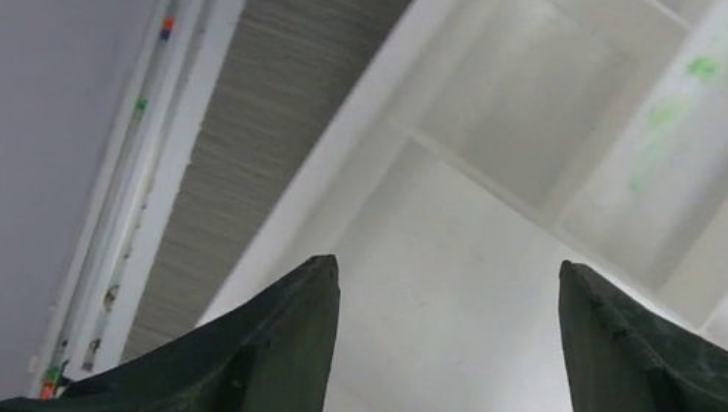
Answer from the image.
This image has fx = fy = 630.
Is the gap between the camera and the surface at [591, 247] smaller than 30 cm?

yes

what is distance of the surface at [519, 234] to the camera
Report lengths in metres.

0.210

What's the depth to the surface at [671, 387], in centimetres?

6.8

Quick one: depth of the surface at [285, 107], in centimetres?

43.5

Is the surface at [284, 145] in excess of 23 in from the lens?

no

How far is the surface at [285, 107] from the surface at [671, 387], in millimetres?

386

